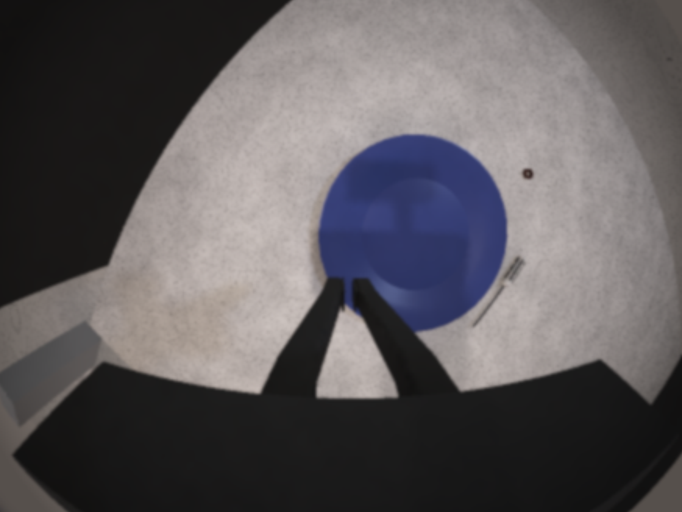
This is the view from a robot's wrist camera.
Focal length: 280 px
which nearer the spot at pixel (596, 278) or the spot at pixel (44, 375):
The spot at pixel (596, 278).
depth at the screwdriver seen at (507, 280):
0.369 m.
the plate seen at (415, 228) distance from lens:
0.362 m.
